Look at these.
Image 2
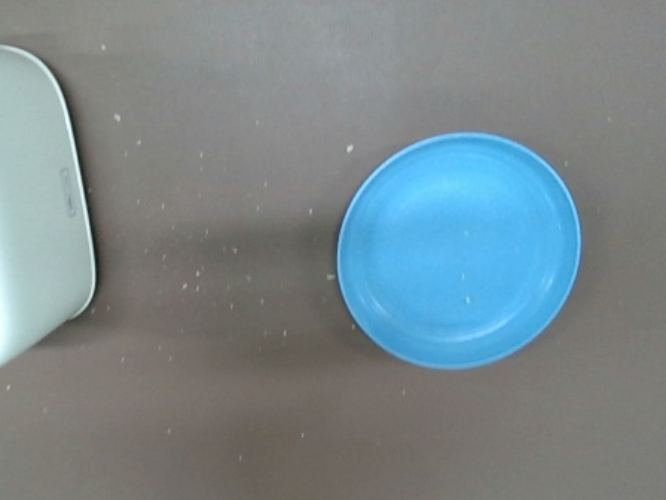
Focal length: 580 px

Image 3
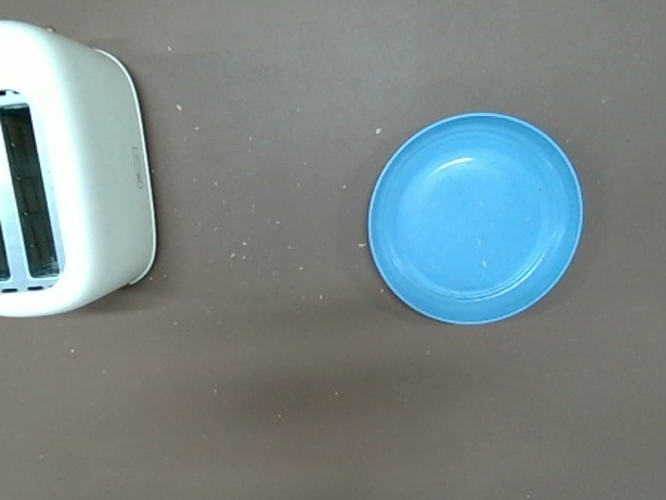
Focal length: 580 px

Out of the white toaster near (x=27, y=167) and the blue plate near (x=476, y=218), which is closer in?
the white toaster

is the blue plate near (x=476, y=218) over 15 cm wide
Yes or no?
yes

